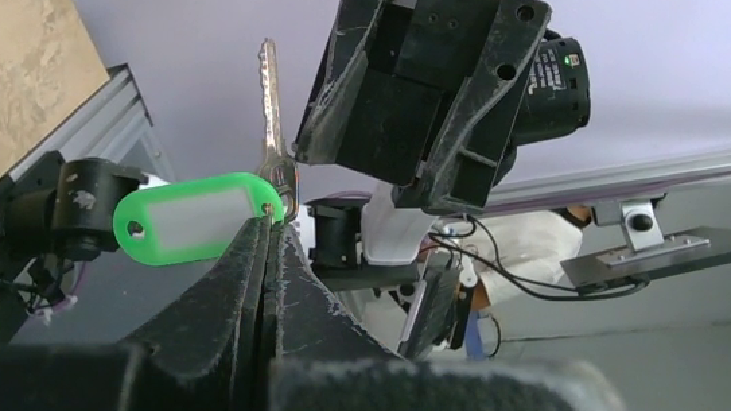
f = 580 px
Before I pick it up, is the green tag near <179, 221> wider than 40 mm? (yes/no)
no
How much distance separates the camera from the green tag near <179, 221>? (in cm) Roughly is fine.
15 cm
